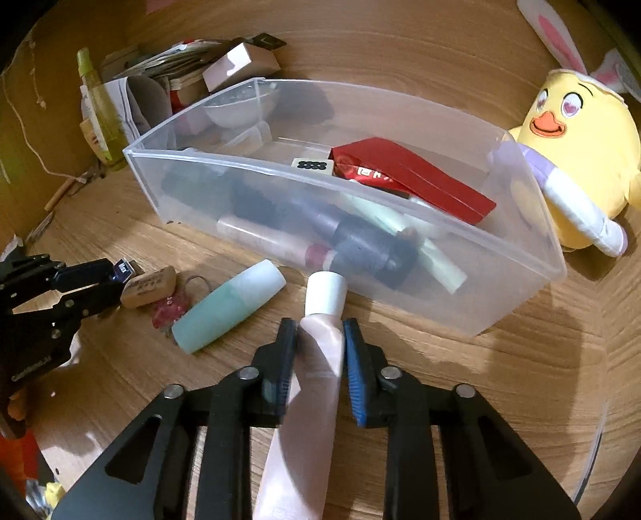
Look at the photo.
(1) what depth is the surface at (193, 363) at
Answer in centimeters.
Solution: 11.9cm.
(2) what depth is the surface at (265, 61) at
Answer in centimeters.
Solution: 22.1cm.
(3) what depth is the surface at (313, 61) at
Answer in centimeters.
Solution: 23.7cm.
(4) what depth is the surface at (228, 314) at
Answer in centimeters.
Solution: 12.5cm.
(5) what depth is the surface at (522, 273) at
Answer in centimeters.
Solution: 6.9cm.
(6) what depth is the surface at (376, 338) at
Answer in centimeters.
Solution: 12.7cm.
